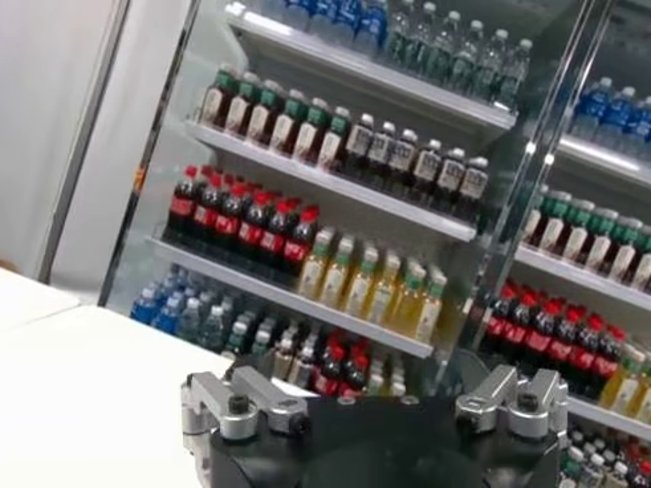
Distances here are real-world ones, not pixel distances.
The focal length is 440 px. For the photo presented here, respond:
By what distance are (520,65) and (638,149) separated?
43.8 cm

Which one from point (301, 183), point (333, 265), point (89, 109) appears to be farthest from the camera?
point (89, 109)

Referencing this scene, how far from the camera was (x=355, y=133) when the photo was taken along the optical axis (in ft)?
4.155

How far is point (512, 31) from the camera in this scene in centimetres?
127.6

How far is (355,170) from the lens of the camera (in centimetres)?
129.3

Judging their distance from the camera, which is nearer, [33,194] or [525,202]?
[525,202]

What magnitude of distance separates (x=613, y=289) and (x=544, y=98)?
58.1cm

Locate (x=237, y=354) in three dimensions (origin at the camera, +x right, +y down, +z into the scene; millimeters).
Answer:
(-260, 330, 1309)

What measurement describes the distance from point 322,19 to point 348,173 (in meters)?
0.451

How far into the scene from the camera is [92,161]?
193.1cm

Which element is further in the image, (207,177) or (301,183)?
(301,183)

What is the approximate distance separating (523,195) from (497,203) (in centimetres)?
6.7

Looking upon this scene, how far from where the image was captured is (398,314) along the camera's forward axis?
4.190 ft

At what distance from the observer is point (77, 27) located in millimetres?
1890

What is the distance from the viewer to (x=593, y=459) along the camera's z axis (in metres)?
1.237

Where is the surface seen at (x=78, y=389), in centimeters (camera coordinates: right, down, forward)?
(-22.7, 13.4, 40.6)

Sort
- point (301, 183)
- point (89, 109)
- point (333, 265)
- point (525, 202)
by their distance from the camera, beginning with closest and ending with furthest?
point (525, 202)
point (333, 265)
point (301, 183)
point (89, 109)

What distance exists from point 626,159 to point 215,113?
121.2 centimetres

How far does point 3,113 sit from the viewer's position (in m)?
1.970

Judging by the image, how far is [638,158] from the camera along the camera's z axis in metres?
1.276

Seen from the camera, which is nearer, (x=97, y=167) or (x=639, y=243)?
(x=639, y=243)

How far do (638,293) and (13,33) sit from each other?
2.554 meters

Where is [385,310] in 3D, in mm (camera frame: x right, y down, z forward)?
(177, 197, 1282)
